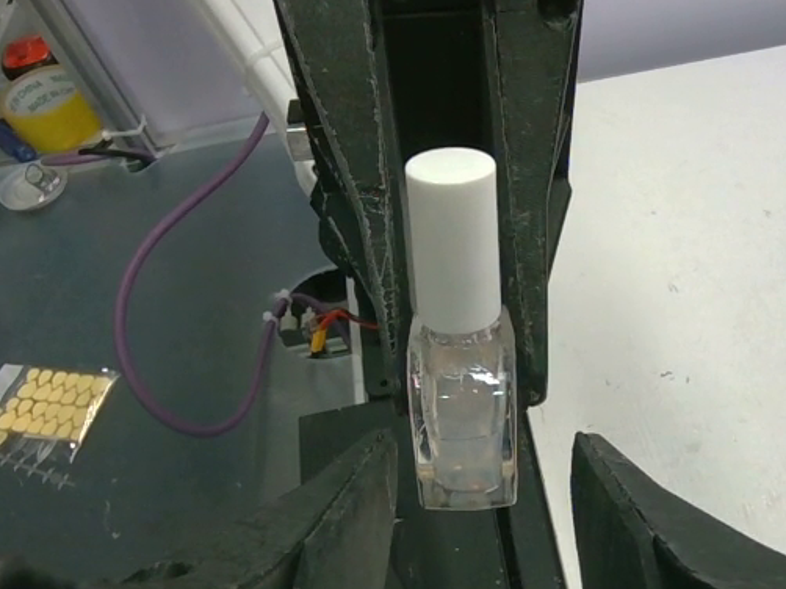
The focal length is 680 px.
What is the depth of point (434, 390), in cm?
12.8
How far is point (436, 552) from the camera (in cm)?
45.1
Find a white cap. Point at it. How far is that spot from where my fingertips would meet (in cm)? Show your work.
Where the fingertips would meet: at (482, 443), depth ≈ 14.9 cm
White cap: at (448, 173), depth ≈ 10.9 cm
Forward = object depth − fingertip depth = 10.9 − 14.9 = -4.0 cm
Right of the fingertips ≈ -0.5 cm
Down from the fingertips ≈ -4.8 cm
Total distance = √(forward² + right² + down²) = √((-4.0)² + (-0.5)² + (-4.8)²) = 6.3 cm
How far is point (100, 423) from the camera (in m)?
0.534
